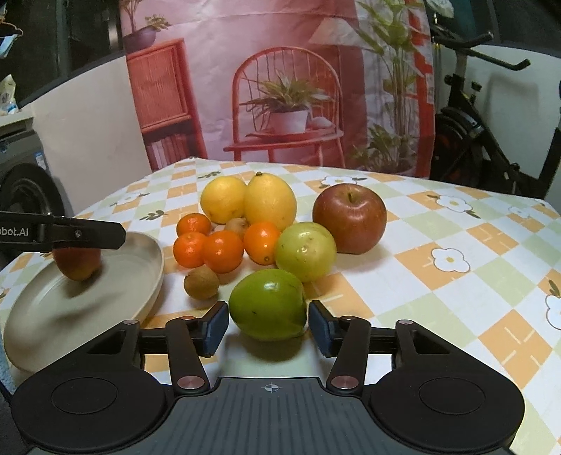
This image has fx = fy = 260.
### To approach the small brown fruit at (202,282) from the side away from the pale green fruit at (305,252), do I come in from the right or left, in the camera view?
left

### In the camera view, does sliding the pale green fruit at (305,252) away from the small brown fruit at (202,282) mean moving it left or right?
right

